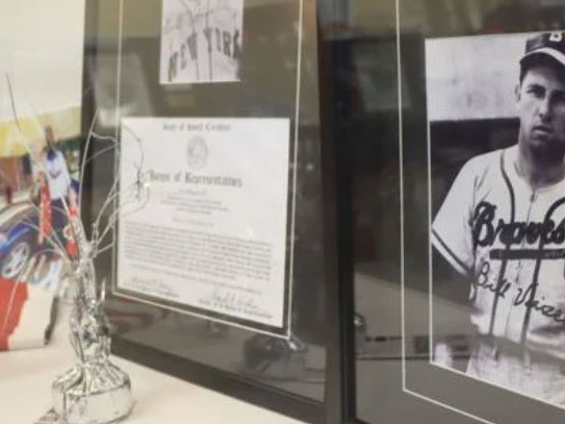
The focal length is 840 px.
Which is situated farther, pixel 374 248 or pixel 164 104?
pixel 164 104

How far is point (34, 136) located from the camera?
140 centimetres

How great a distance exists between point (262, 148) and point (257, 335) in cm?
20

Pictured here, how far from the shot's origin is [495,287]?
2.21 feet

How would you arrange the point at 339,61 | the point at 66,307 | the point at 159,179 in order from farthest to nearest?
the point at 66,307 → the point at 159,179 → the point at 339,61

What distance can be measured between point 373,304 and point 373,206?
0.09 m

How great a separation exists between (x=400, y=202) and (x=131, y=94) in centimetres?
45

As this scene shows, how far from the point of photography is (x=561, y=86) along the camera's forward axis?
2.00 feet

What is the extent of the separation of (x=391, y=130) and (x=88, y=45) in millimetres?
550

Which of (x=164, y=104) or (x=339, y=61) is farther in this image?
(x=164, y=104)

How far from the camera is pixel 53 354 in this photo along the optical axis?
43.6 inches

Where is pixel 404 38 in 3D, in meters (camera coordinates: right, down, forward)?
(0.10, -0.15, 0.71)

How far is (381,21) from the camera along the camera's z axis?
0.73m

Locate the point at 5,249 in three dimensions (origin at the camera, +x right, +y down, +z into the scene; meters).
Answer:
(-0.46, 0.06, 1.39)

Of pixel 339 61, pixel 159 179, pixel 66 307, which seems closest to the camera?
pixel 339 61

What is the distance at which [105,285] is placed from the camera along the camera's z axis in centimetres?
107

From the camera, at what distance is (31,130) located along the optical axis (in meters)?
1.43

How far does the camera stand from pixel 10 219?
4.62 feet

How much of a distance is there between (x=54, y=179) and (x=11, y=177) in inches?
9.0

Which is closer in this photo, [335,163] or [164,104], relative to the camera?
[335,163]

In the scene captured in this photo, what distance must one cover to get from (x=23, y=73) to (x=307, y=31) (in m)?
0.80

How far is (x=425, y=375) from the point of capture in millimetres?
732

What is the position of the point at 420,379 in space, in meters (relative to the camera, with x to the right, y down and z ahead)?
(0.12, 0.14, 0.73)
